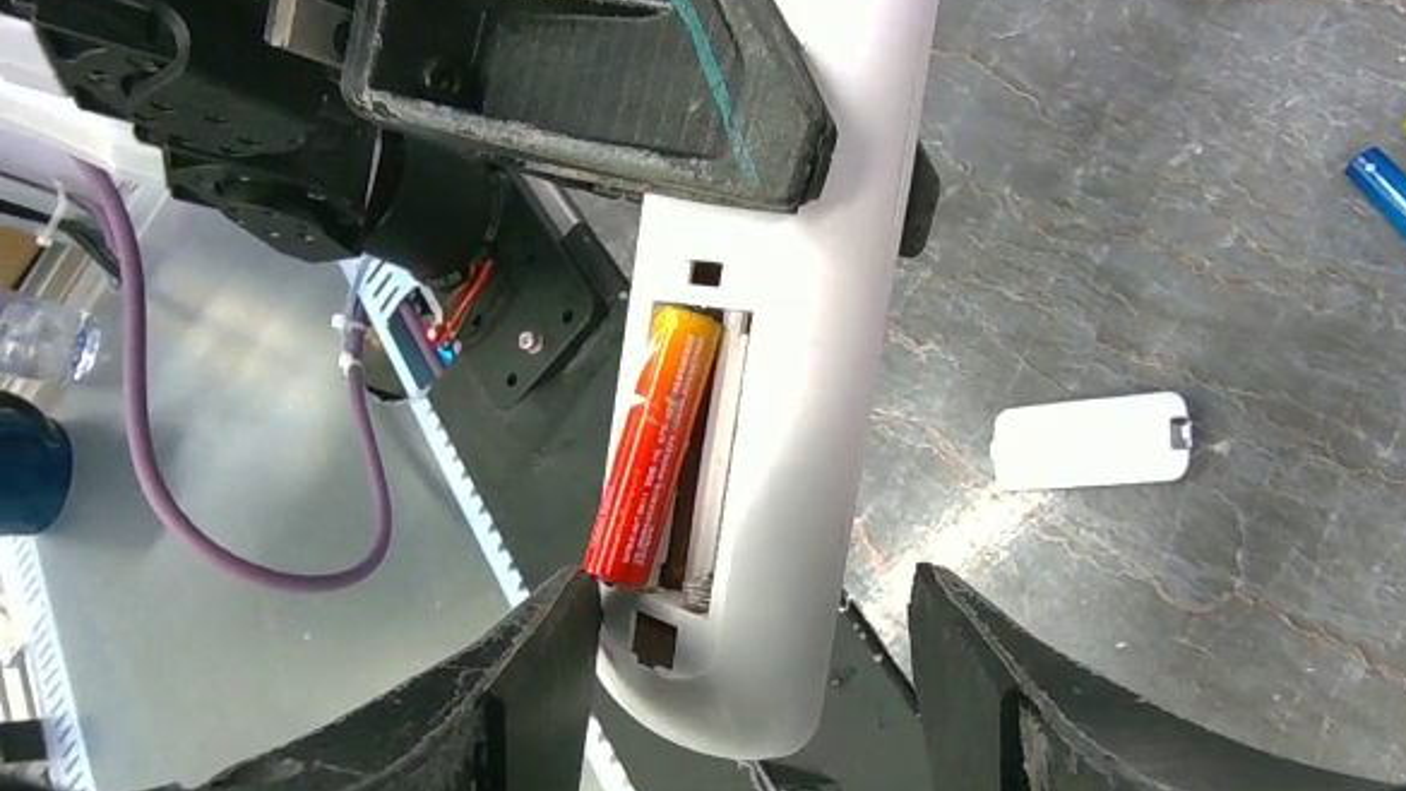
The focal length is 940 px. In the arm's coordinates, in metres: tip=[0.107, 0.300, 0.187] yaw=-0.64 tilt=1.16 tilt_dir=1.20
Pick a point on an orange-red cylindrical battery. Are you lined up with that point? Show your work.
Orange-red cylindrical battery: at (686, 335)
Where the gripper would land if it went straight down: (750, 582)
Error right in the picture ≈ 0.002 m
Error up in the picture ≈ 0.034 m
Picture right, in the arm's axes = (cos(yaw), sin(yaw)) = (cos(-0.64), sin(-0.64)) = (0.802, -0.597)
Picture up, in the arm's axes = (-sin(yaw), cos(yaw)) = (0.597, 0.802)
Move = error right · picture right + error up · picture up = 0.002 · (0.802, -0.597) + 0.034 · (0.597, 0.802) = (0.022, 0.026) m
New position = tip + move = (0.107, 0.300) + (0.022, 0.026) = (0.129, 0.326) m
Length of the move = √(0.022² + 0.026²) = 0.034 m
Lined up (within 0.02 m)? 0.034 ≥ 0.02, so no
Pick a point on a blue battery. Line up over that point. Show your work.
Blue battery: at (1375, 176)
Where the gripper would land if it went straight down: (750, 582)
Error right in the picture ≈ 0.105 m
Error up in the picture ≈ 0.117 m
Picture right, in the arm's axes = (cos(yaw), sin(yaw)) = (cos(-0.64), sin(-0.64)) = (0.802, -0.597)
Picture up, in the arm's axes = (-sin(yaw), cos(yaw)) = (0.597, 0.802)
Move = error right · picture right + error up · picture up = 0.105 · (0.802, -0.597) + 0.117 · (0.597, 0.802) = (0.154, 0.031) m
New position = tip + move = (0.107, 0.300) + (0.154, 0.031) = (0.261, 0.331) m
Length of the move = √(0.154² + 0.031²) = 0.157 m
Already lined up (within 0.02 m)? 0.157 ≥ 0.02, so no
